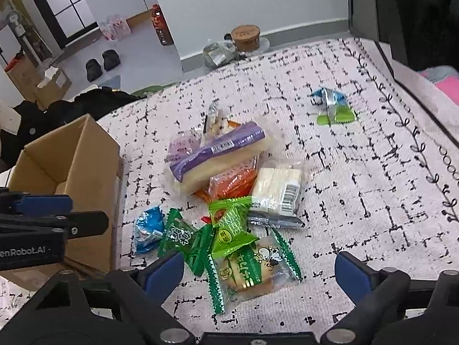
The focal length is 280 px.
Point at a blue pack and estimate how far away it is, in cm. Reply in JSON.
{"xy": [149, 226], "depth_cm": 29.4}
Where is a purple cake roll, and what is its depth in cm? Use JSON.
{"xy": [218, 155], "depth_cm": 28.6}
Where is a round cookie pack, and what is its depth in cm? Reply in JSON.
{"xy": [255, 269], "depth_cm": 24.3}
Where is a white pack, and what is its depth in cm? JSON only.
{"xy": [278, 188], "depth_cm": 27.9}
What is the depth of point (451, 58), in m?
0.293
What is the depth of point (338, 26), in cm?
132.3
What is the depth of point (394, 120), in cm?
30.5
